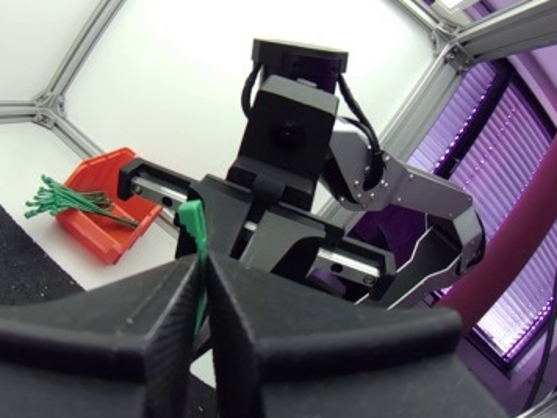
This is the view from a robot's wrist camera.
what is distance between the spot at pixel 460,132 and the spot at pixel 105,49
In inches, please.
100.2 in.
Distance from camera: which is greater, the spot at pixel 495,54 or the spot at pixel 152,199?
The spot at pixel 495,54.
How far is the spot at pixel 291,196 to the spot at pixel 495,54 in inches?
25.8 in.
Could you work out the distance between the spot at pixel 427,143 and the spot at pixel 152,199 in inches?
105.0 in.
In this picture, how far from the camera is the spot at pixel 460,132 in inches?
97.0 in.
